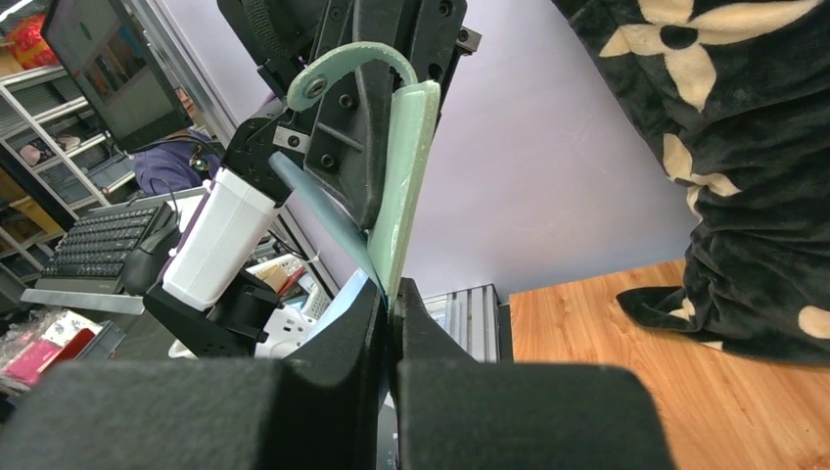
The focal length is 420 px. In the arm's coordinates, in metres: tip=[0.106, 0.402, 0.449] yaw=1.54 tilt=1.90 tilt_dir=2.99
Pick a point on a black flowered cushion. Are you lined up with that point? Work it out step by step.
Black flowered cushion: pixel (713, 66)
Where the gripper would land if it went straight down: (394, 287)
Error right in the picture ≈ 0.283 m
Error up in the picture ≈ 0.298 m
Picture right, in the arm's axes = (cos(yaw), sin(yaw)) = (cos(1.54), sin(1.54)) = (0.031, 1.000)
Picture up, in the arm's axes = (-sin(yaw), cos(yaw)) = (-1.000, 0.031)
Move = error right × picture right + error up × picture up = 0.283 × (0.031, 1.000) + 0.298 × (-1.000, 0.031) = (-0.289, 0.292) m
Goal = tip + move = (0.106, 0.402) + (-0.289, 0.292) = (-0.183, 0.694) m
Distance to move = √((-0.289)² + 0.292²) = 0.411 m
Lined up (within 0.02 m)? 0.411 ≥ 0.02, so no
